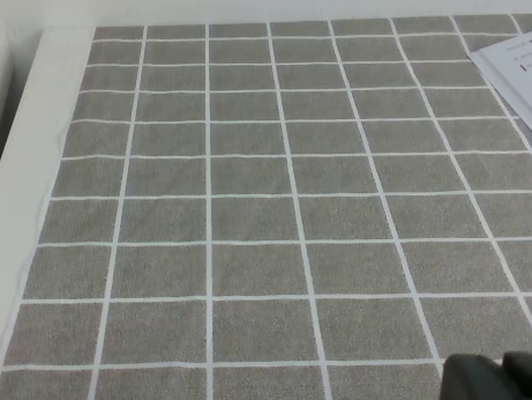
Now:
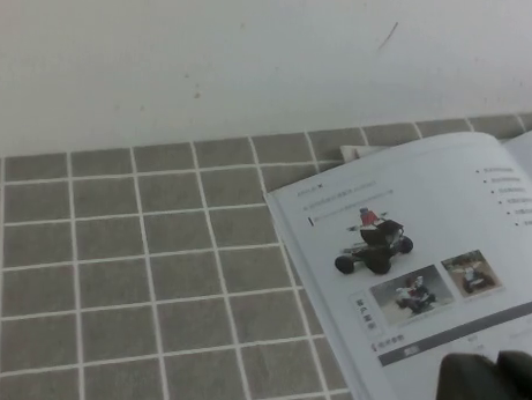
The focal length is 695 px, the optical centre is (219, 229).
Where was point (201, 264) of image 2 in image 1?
[405, 96]
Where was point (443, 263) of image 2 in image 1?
out of view
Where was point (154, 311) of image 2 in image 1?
[359, 125]
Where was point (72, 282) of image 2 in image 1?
[275, 103]
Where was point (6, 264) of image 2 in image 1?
[212, 89]
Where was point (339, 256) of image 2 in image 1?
out of view
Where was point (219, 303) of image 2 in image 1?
[427, 123]
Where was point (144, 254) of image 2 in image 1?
[346, 88]
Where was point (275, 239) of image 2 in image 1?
[483, 84]
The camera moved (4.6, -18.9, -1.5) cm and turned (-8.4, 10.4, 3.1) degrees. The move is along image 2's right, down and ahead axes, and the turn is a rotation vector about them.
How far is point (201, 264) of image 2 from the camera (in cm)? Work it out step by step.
In image 1: (405, 96)
Lens distortion: small
Corrected for the turn = (405, 96) rotated by (8.4, -10.4, -3.1) degrees = (269, -14)
Disparity in y = -14 - 264 = -278 px
Pixels from centre = -14 - 229 = -243 px
Depth = (focal length * move down - pixels from centre * move ahead) / disparity = (695 * (-18.9) - (-243) * (-1.5)) / (-278) = (-13135.5 - 364.5) / (-278) = -13500 / (-278) = 48.6 cm
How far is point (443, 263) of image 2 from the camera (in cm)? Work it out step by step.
In image 1: out of view, so can't triangulate
Depth by eye ~ 47.9 cm
